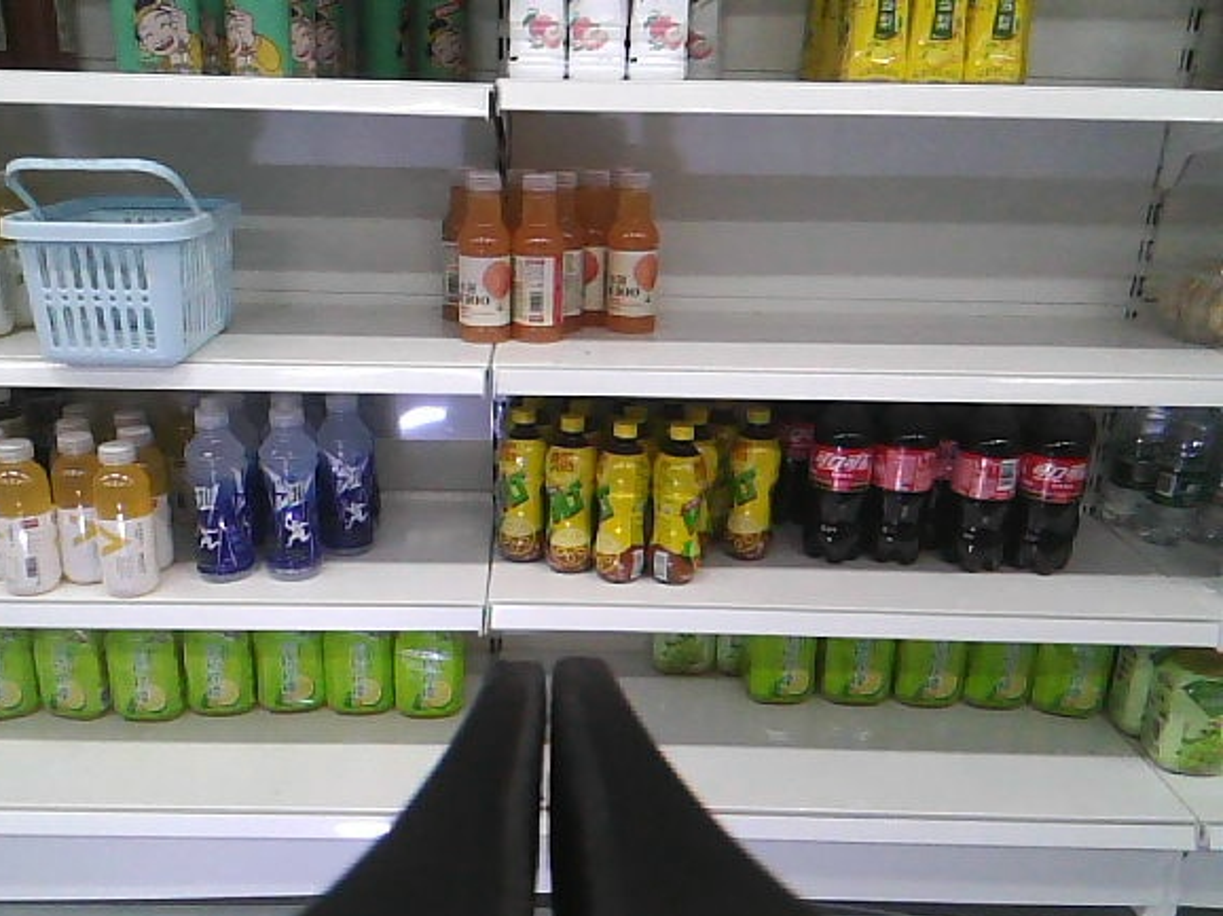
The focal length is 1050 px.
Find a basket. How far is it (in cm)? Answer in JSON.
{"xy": [113, 307], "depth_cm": 98.3}
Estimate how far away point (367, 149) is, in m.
1.428
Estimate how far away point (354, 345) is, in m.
1.095
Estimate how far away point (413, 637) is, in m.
1.247
